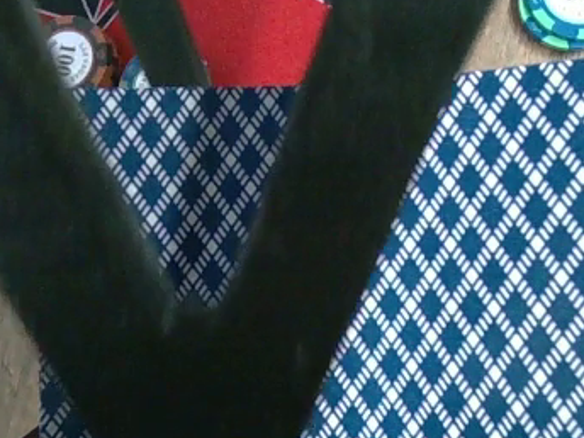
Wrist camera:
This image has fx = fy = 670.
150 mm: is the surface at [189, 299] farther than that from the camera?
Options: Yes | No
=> No
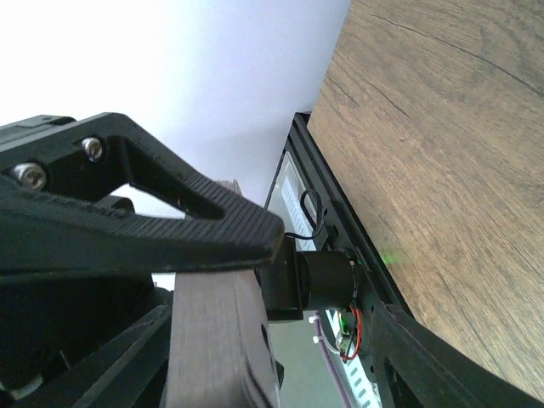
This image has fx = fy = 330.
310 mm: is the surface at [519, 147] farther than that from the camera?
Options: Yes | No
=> No
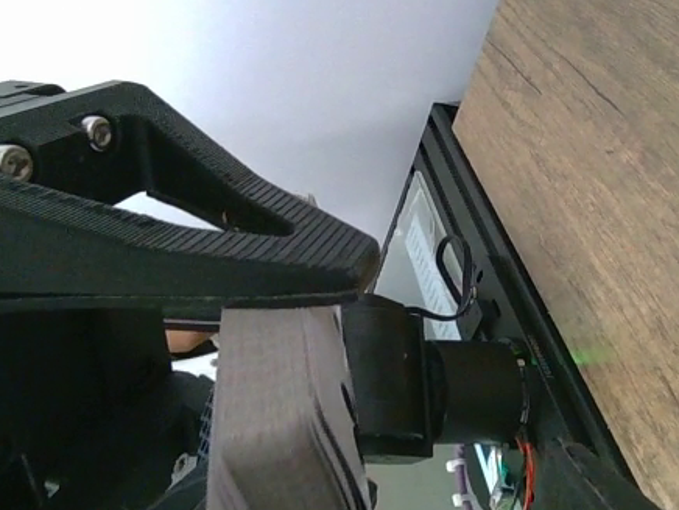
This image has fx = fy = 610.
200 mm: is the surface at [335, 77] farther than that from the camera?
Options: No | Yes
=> Yes
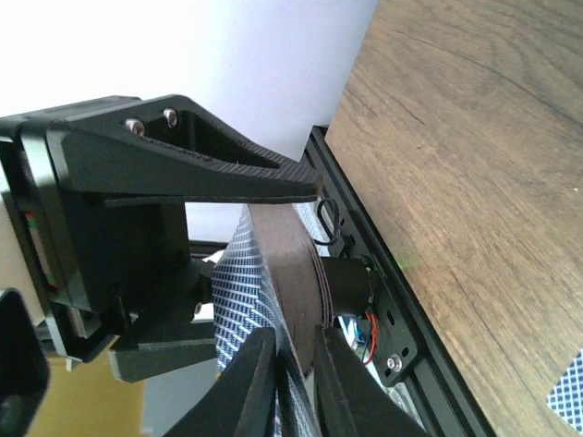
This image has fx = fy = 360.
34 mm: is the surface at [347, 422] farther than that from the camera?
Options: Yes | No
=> Yes
